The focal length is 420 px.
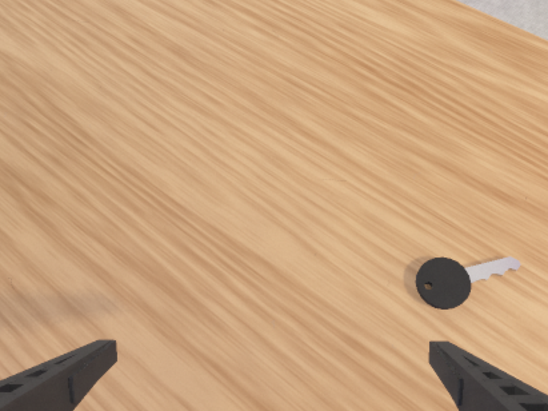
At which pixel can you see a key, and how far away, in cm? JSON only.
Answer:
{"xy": [456, 279], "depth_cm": 20.0}

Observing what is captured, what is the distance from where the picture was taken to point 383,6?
30.0cm

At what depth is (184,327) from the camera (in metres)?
0.21

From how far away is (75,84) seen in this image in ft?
0.96

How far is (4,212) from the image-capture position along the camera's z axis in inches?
9.82

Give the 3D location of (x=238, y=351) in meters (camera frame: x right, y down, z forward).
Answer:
(-0.017, 0.070, 0.198)

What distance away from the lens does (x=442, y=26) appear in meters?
0.29

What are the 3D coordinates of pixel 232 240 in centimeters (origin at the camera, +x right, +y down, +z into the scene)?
(-2.2, 2.0, 22.6)

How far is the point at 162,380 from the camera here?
7.68 inches

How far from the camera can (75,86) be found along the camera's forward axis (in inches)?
11.46

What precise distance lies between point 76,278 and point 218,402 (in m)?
0.10

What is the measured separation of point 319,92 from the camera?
26.9 centimetres

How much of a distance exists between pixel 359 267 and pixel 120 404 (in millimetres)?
131

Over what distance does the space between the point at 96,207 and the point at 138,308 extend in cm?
6.7
